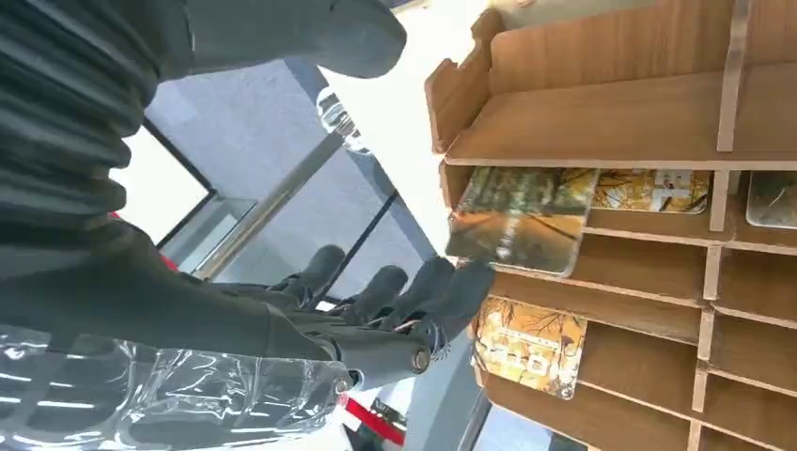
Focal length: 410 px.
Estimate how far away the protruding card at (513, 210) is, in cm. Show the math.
Physical size ≈ 5.1 cm
Edges: (459, 201), (584, 223)
Size in the image = √((584 − 459)² + (223 − 201)²) = 127 px
Distance from the camera = focal length × physical size ÷ size in the image = 410 × 5.1 ÷ 127 = 16.5 cm
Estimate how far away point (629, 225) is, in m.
0.141
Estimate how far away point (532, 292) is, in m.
0.192
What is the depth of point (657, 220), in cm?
13.8
